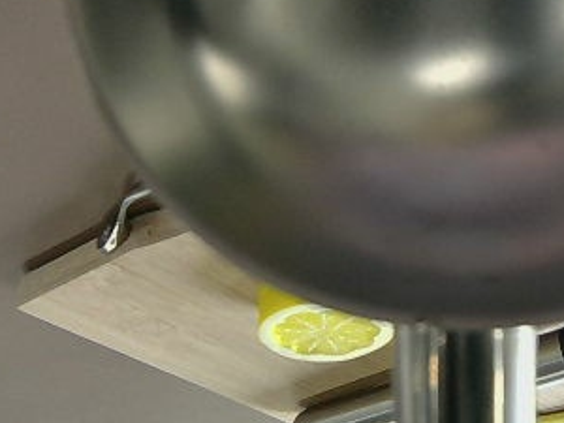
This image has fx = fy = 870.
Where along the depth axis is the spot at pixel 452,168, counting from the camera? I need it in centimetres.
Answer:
The depth is 8.0 centimetres.
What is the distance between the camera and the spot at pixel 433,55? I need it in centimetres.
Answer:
Estimated at 7.7 centimetres.
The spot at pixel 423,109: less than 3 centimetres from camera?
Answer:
No.
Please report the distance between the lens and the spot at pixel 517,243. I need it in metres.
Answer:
Estimated at 0.083 metres.
